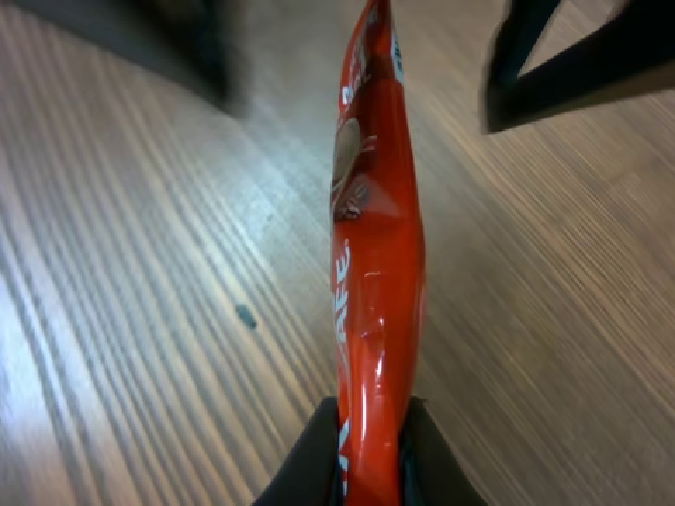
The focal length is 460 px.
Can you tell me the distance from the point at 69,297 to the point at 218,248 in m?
0.070

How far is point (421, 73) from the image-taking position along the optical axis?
0.872 ft

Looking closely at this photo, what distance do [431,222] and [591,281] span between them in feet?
0.287

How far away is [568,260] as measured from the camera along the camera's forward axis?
0.227m

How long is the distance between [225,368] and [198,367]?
0.039 feet

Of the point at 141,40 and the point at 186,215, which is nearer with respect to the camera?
the point at 141,40

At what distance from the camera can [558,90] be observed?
90 mm

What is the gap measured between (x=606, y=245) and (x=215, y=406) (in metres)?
0.210

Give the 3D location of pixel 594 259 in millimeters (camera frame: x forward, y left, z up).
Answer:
(228, -134, -3)

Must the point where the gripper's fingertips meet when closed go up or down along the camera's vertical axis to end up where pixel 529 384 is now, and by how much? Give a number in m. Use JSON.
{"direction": "down", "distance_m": 0.027}

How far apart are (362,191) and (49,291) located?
0.193 m

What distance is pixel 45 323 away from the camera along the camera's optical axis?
0.707 ft

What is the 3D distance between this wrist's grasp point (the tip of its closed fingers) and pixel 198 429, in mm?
132

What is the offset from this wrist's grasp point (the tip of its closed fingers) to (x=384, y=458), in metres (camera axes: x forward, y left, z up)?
(-0.023, 0.000, 0.002)

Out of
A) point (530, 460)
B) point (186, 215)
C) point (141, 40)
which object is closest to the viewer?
point (141, 40)

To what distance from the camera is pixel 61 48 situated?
267 millimetres

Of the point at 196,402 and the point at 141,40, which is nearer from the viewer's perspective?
the point at 141,40

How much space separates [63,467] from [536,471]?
20.0 centimetres

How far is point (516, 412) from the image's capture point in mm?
203

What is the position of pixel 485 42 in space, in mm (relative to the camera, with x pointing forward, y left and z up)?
(275, -92, 130)

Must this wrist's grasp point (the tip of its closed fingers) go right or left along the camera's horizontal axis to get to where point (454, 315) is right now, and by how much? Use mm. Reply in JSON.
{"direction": "right", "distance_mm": 50}

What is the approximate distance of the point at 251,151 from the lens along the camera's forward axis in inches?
9.70

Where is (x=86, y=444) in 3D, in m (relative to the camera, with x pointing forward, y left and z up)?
(0.199, 0.105, -0.081)

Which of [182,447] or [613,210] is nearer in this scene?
[182,447]

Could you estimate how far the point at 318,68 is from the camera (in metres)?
0.266

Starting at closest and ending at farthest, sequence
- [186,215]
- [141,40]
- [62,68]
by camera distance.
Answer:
[141,40] < [186,215] < [62,68]

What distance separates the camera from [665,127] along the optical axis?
0.257 m
